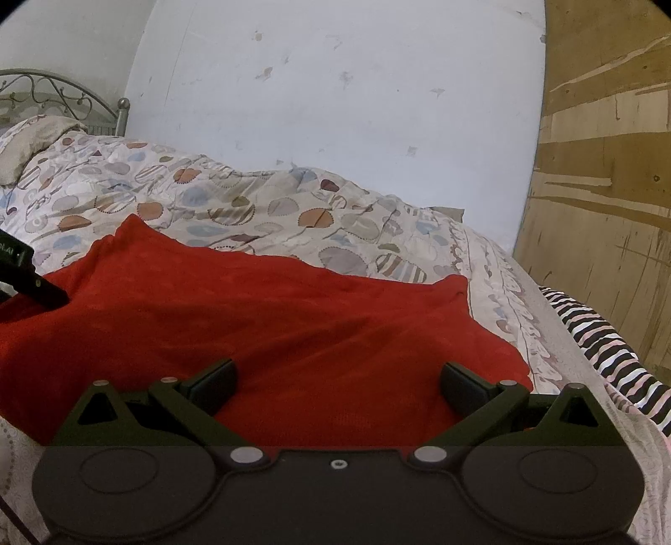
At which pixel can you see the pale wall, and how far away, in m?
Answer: (x=335, y=105), 1.30 metres
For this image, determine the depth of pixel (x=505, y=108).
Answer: The camera is 1.19 metres from pixel (x=505, y=108).
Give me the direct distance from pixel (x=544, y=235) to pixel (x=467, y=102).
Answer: It comes to 0.72 metres.
